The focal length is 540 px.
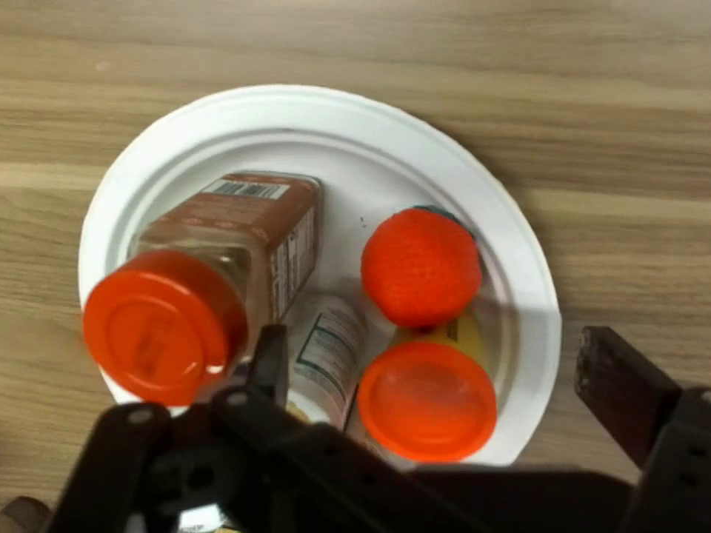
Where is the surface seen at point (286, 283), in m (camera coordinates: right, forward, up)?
(-0.024, 0.189, -0.006)

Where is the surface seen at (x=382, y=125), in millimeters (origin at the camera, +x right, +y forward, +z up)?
(9, 195, 50)

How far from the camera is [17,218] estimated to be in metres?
0.267

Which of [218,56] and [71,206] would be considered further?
[71,206]

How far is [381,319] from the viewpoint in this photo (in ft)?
0.814

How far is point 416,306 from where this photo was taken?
197 mm

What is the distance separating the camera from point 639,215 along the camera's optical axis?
212 mm

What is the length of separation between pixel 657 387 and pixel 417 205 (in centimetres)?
11.5

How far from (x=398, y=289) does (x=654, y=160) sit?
10.4 cm

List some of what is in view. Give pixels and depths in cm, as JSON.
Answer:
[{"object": "plate", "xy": [315, 103], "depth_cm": 19.5}]

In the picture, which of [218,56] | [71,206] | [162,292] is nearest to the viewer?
[162,292]

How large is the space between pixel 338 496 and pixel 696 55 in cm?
18.9

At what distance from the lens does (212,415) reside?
110mm

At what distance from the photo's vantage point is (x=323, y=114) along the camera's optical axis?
19.7cm

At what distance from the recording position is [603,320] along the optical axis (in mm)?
232

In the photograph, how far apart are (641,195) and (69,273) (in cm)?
26.5

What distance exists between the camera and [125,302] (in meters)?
0.139

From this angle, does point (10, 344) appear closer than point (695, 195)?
No
